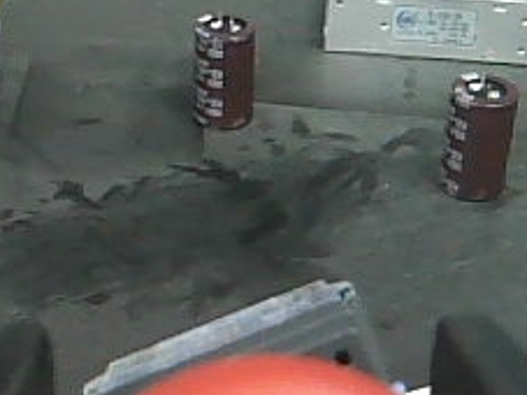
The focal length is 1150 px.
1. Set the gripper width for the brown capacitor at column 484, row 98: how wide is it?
about 2.7 centimeters
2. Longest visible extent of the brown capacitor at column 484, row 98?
about 5.5 centimeters
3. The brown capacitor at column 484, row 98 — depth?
about 49.7 centimeters
